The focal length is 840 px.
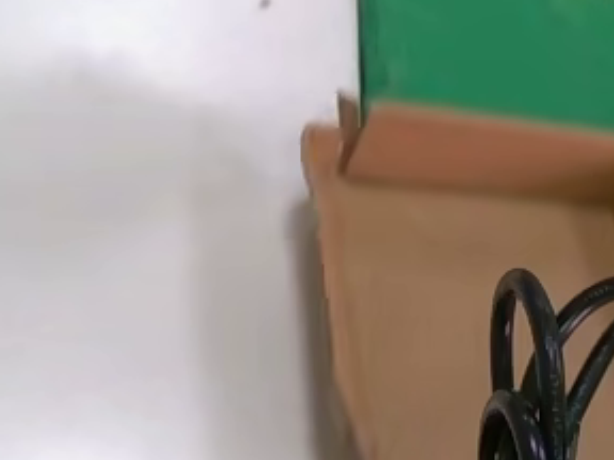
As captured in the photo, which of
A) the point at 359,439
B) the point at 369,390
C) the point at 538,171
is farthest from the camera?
the point at 538,171

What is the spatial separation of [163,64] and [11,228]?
0.128 metres

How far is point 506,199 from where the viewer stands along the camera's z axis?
0.472m

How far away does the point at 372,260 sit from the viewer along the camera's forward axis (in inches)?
16.77

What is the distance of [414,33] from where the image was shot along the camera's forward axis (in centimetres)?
53.6

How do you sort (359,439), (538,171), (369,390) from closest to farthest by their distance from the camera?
(359,439) → (369,390) → (538,171)

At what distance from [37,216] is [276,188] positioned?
114 millimetres

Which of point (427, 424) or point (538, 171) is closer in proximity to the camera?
point (427, 424)

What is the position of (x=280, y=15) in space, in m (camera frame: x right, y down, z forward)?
(-0.013, -0.125, 0.522)

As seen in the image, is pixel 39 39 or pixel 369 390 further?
pixel 39 39

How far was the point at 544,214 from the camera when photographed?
0.474m

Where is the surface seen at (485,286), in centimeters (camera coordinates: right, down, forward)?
(9.4, 2.9, 43.5)

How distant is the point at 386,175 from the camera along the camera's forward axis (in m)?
0.447

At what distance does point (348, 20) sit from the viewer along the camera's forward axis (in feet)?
1.752

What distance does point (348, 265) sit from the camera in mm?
419

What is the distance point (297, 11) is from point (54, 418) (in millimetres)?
285

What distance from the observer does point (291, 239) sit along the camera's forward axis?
43.2cm

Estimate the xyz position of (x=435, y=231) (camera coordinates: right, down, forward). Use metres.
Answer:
(0.069, 0.001, 0.447)

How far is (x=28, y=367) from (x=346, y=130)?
0.598 feet

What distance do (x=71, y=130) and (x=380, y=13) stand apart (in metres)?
0.203

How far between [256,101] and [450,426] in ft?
0.689

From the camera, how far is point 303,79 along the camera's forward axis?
498mm

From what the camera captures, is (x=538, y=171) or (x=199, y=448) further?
(x=538, y=171)
